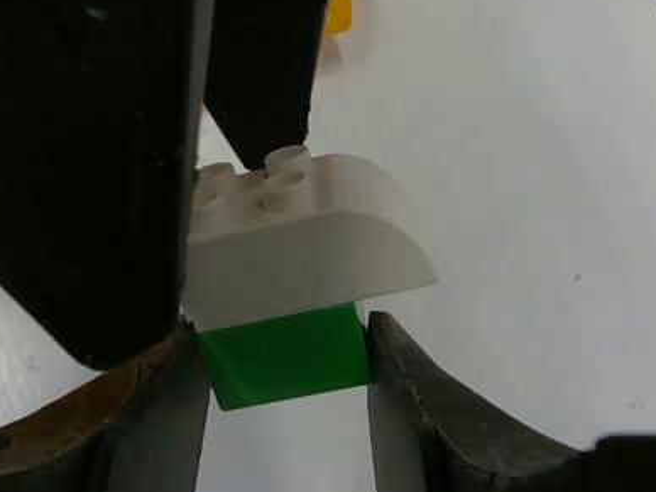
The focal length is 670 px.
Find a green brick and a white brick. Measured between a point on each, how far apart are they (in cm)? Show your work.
Green brick: pixel (281, 360), depth ≈ 13.1 cm
White brick: pixel (298, 239), depth ≈ 11.7 cm
Difference in the image plane ≈ 2.4 cm
Depth difference = 13.1 − 11.7 = 1.4 cm
Total distance = √(difference in the image plane² + depth difference²) = √(2.4² + 1.4²) = 2.8 cm
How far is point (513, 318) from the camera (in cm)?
39.0
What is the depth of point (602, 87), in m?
0.436
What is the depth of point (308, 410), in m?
0.360
